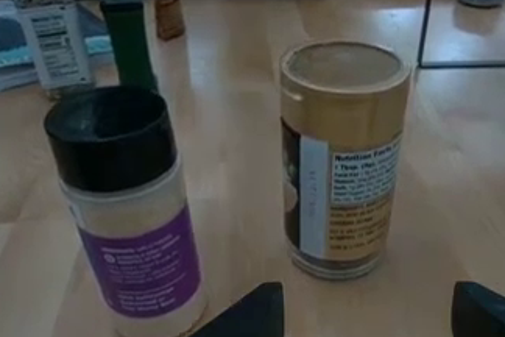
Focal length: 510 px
(1) Could you tell me the width of the tan-lidded jar @ x=345, y=78? Use metres.
Solution: About 0.055 metres
(2) Could you tell me how long the tan-lidded jar @ x=345, y=78 is in the real world? Use metres.
Solution: About 0.121 metres
(3) Report the depth value at the tan-lidded jar @ x=345, y=78. Use metres.
Solution: About 0.225 metres
